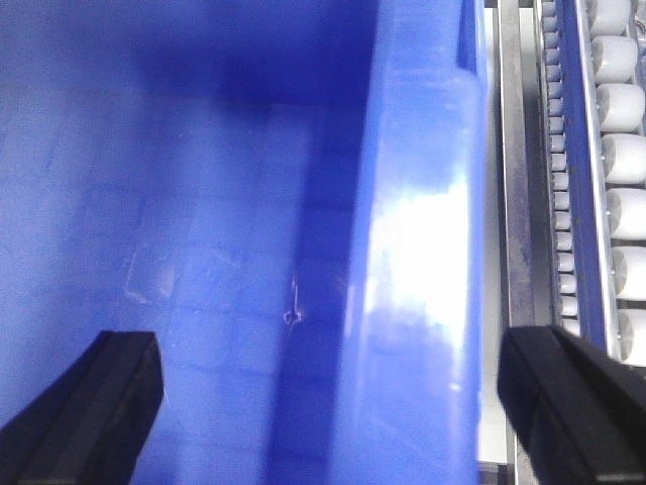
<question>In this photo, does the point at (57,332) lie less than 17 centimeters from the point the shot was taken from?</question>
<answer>No.</answer>
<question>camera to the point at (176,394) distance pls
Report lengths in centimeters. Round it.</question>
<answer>Estimated at 24 centimeters.</answer>
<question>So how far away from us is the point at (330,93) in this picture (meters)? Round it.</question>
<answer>Maybe 0.27 meters.</answer>
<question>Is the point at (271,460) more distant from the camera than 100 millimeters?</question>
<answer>Yes.</answer>
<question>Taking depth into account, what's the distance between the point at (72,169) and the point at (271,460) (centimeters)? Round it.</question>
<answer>About 19 centimeters, straight-line.</answer>
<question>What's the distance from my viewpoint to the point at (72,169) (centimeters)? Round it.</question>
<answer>28 centimeters from the camera.</answer>
